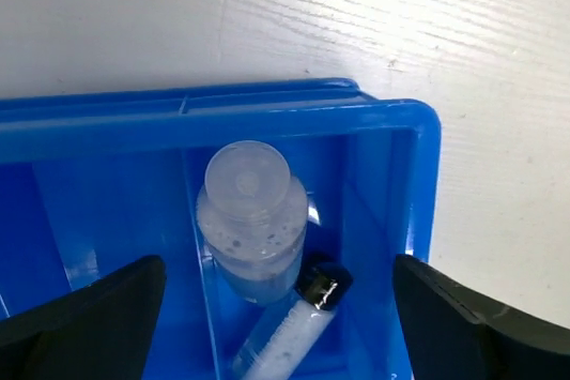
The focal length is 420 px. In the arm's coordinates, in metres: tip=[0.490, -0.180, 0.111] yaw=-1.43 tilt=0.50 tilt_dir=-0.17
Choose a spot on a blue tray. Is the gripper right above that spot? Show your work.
Blue tray: at (68, 186)
Spot straight below the gripper: (272, 252)
Gap right in the picture ~ -0.095 m
Gap up in the picture ~ 0.004 m
Picture right, in the arm's axes = (cos(yaw), sin(yaw)) = (cos(-1.43), sin(-1.43)) = (0.140, -0.990)
Picture up, in the arm's axes = (-sin(yaw), cos(yaw)) = (0.990, 0.140)
Move = gap right * picture right + gap up * picture up = -0.095 * (0.140, -0.990) + 0.004 * (0.990, 0.140) = (-0.009, 0.095) m
Target = tip + move = (0.490, -0.180) + (-0.009, 0.095) = (0.481, -0.085) m
Length of the move = sqrt((-0.009)**2 + 0.095**2) = 0.095 m
Lined up (within 0.02 m)? 0.095 >= 0.02, so no
